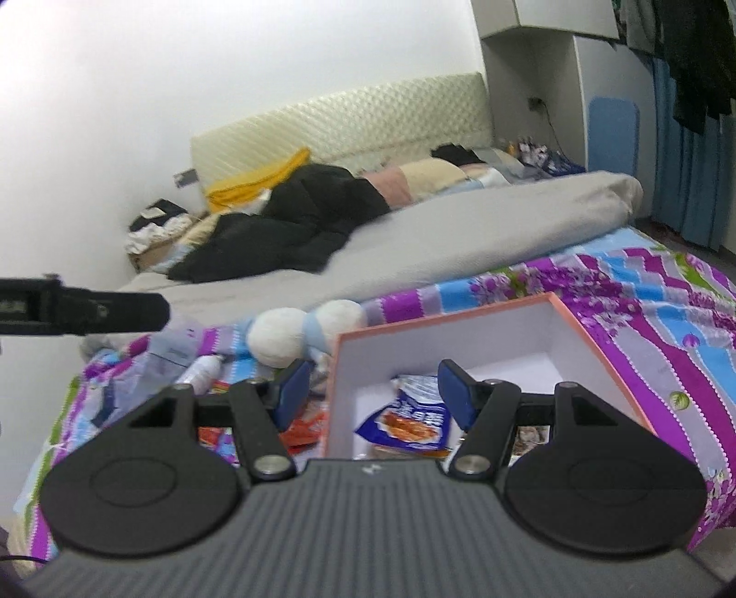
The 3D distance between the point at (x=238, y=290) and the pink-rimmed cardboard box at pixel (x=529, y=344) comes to 68.2 cm.
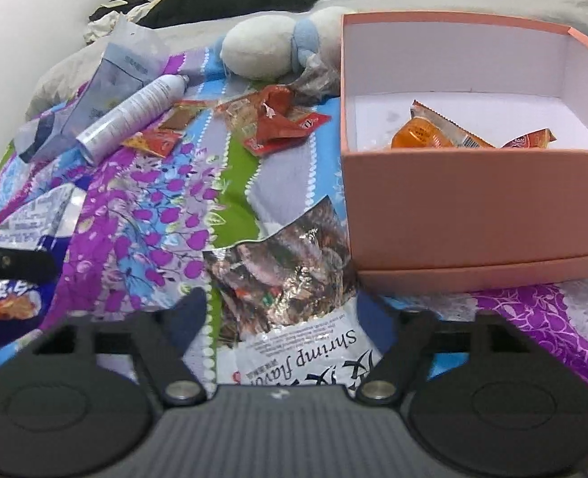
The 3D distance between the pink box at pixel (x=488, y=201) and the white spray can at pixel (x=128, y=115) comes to 49.2 cm.
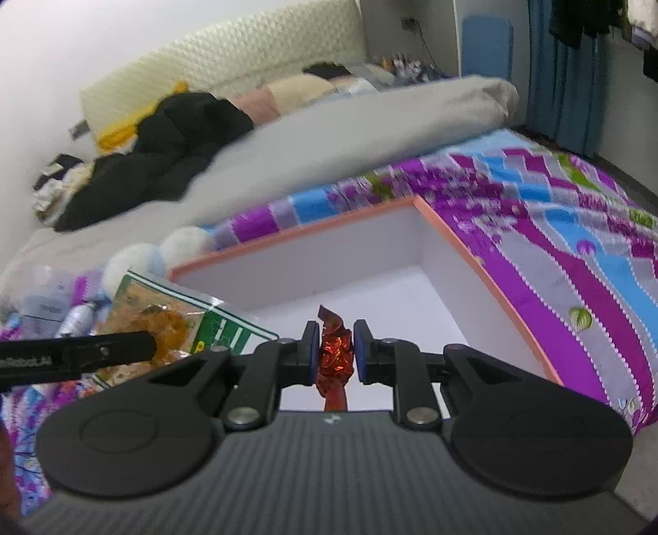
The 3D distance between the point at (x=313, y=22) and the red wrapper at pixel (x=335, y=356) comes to 195.5 cm.
